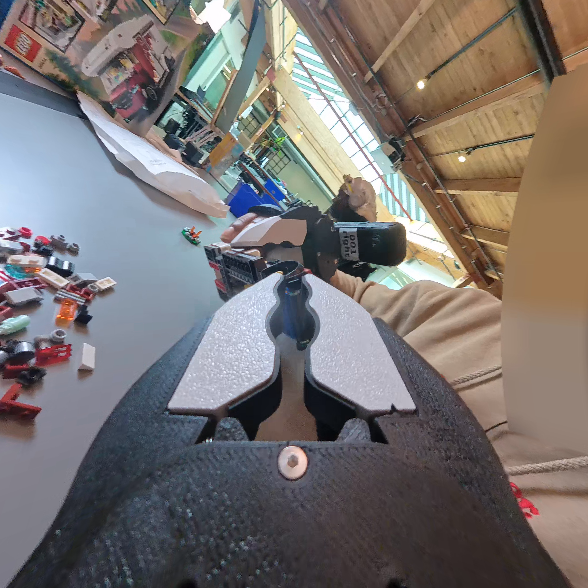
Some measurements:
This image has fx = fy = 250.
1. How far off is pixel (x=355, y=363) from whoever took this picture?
7.6 cm
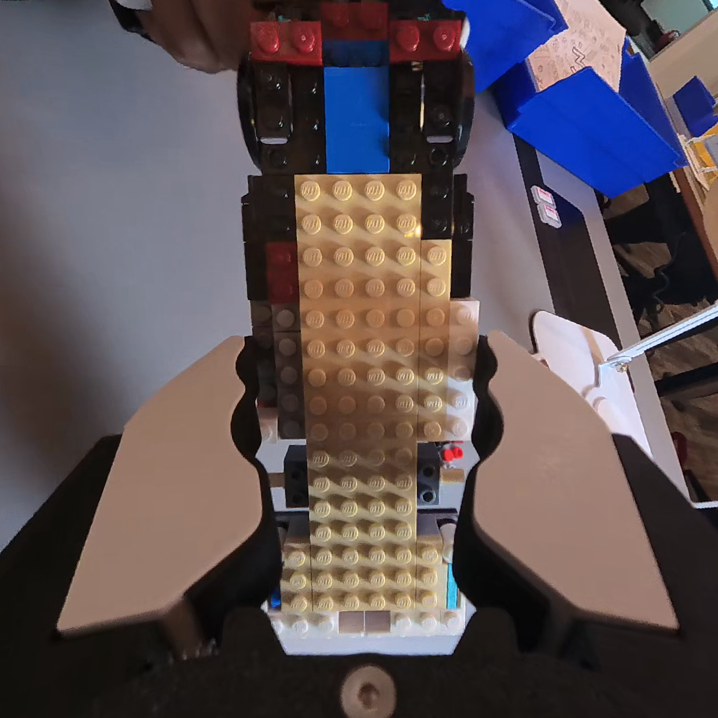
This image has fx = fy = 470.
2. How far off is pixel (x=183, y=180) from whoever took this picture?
25.1 cm
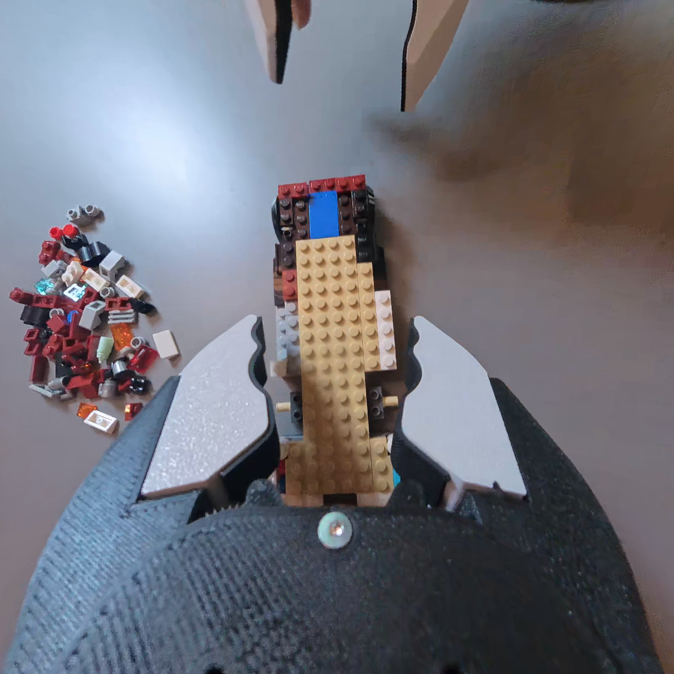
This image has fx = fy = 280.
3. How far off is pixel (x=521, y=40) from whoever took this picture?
18.1 cm
